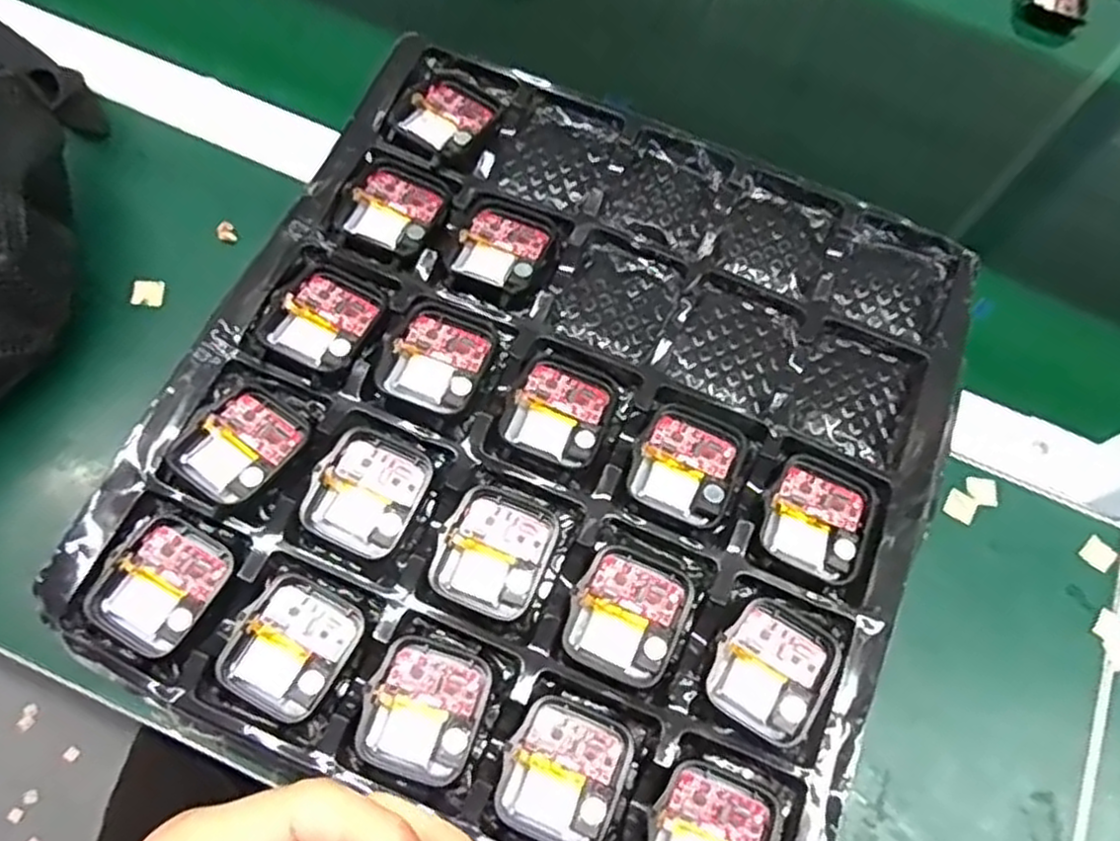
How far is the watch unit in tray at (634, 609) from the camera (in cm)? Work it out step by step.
Endpoints: (650, 563), (600, 672)
Actual span ~ 4.1 cm
Span in pixels = sqrt((650 - 600)**2 + (672 - 563)**2) = 120 px
Focal length ~ 730 px
Depth = focal length * actual span / span in pixels = 730 * 4.1 / 120 = 24.9 cm
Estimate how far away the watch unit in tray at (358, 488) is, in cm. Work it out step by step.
Endpoints: (390, 441), (339, 548)
Actual span ~ 4.2 cm
Span in pixels = sqrt((390 - 339)**2 + (548 - 441)**2) = 119 px
Depth = focal length * actual span / span in pixels = 730 * 4.2 / 119 = 25.8 cm
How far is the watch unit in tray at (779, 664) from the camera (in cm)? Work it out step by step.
Endpoints: (803, 624), (740, 725)
Actual span ~ 4.0 cm
Span in pixels = sqrt((803 - 740)**2 + (725 - 624)**2) = 119 px
Depth = focal length * actual span / span in pixels = 730 * 4.0 / 119 = 24.5 cm
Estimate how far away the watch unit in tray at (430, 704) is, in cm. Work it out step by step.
Endpoints: (441, 648), (398, 777)
Actual span ~ 4.5 cm
Span in pixels = sqrt((441 - 398)**2 + (777 - 648)**2) = 136 px
Depth = focal length * actual span / span in pixels = 730 * 4.5 / 136 = 24.2 cm
